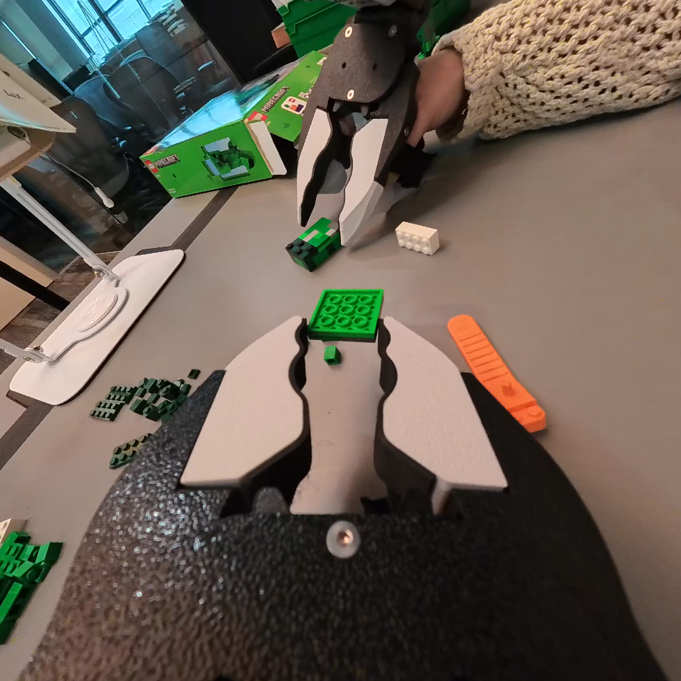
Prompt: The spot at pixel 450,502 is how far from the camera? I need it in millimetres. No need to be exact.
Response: 63

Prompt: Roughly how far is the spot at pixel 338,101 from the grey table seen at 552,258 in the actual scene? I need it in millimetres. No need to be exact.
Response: 197

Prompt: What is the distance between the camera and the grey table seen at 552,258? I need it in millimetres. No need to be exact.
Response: 177

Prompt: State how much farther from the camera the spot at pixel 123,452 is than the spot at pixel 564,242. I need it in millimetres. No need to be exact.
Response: 35

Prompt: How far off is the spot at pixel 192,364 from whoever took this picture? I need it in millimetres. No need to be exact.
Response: 248

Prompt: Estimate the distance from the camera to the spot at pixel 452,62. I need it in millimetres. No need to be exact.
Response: 223

